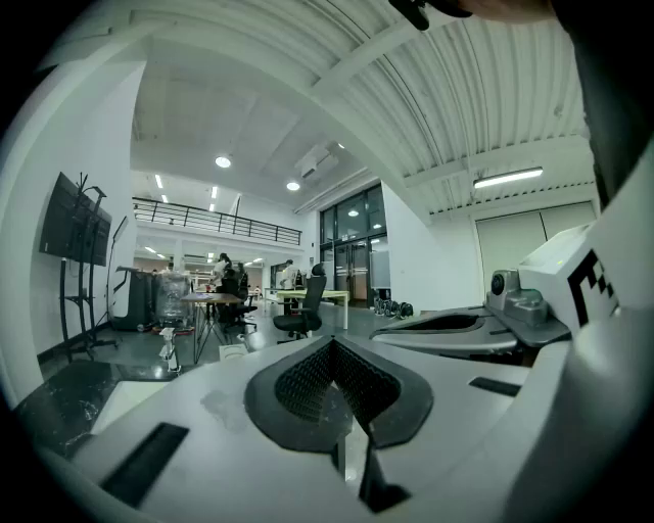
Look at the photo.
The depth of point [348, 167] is 5.0m.
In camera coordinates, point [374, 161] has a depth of 1.6m.
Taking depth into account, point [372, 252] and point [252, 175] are 5.6m apart.
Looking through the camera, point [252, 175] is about 5.5m away.
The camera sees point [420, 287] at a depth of 3.5m.
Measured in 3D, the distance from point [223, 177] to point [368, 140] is 6.0m.
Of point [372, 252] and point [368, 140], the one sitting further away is point [372, 252].
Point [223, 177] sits 4.8m from the camera.
